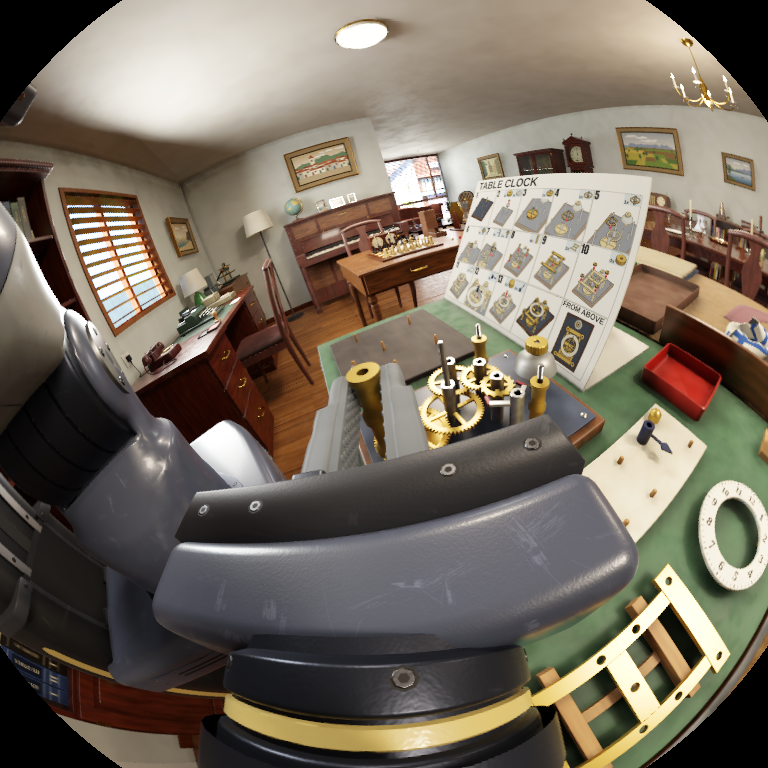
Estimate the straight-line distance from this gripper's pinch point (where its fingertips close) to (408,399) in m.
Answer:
0.047

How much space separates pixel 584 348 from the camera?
293mm

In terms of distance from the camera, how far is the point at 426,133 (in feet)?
13.337

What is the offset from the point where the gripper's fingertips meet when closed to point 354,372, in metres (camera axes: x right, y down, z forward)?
(-0.007, -0.007, -0.011)

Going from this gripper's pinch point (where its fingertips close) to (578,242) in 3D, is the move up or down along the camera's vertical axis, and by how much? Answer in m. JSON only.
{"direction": "up", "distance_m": 0.198}

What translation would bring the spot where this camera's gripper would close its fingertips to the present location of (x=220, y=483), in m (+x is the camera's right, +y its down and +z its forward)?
(-0.135, 0.086, 0.050)

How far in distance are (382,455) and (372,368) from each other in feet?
0.191

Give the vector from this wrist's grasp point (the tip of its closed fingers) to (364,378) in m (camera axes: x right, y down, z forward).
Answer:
(-0.002, -0.004, -0.018)

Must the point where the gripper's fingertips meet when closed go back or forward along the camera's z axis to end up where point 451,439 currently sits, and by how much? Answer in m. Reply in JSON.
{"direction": "forward", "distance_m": 0.121}

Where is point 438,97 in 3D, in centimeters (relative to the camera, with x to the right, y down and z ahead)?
(70.8, -372.3, 222.0)

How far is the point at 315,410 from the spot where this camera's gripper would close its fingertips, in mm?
1715

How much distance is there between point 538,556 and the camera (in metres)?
0.035

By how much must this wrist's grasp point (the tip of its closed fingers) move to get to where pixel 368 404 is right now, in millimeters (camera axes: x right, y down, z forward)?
(0, 10, -9)

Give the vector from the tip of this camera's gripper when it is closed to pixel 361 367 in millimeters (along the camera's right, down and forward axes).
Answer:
(-4, -10, -9)

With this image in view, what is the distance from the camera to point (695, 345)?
0.773 ft

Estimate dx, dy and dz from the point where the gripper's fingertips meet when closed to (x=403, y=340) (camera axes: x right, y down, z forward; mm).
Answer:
(43, -80, 347)

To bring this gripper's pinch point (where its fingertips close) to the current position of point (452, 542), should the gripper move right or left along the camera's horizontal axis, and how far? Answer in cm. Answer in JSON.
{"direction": "right", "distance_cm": 2.0}

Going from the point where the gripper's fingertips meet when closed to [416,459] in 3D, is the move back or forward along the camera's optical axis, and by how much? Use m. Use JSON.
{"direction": "back", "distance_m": 0.090}
